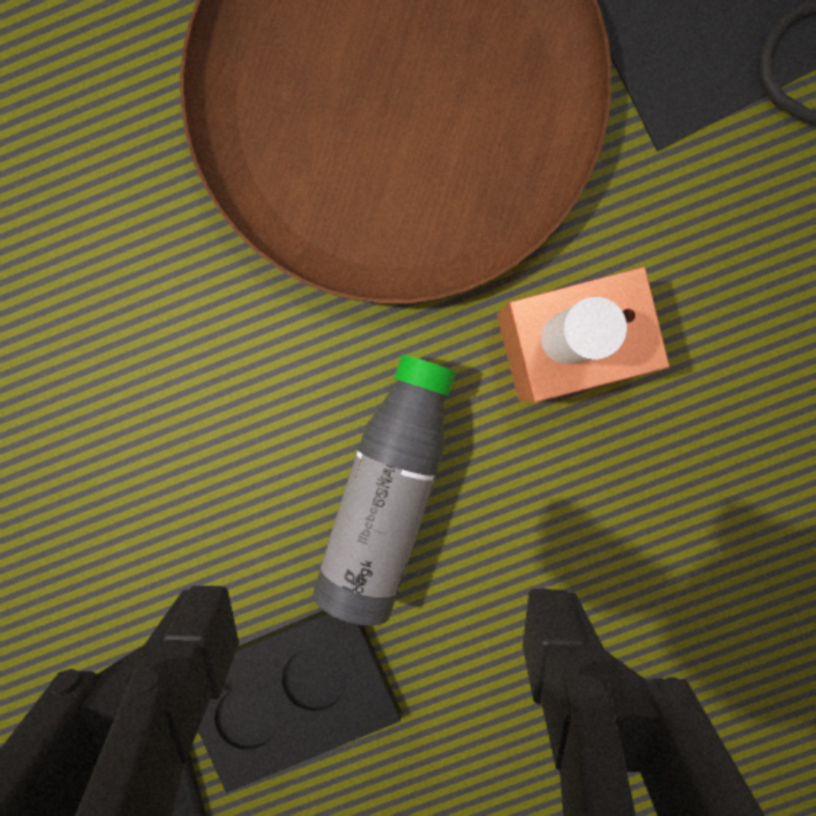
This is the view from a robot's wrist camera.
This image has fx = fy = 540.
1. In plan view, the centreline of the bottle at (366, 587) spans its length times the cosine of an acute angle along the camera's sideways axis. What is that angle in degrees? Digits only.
72
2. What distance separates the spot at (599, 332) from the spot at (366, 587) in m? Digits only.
0.16
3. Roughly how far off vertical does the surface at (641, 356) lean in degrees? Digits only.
90
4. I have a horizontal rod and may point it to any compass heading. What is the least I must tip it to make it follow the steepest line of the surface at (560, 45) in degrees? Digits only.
24
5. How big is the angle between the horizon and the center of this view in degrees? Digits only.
88
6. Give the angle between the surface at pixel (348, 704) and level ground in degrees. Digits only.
1
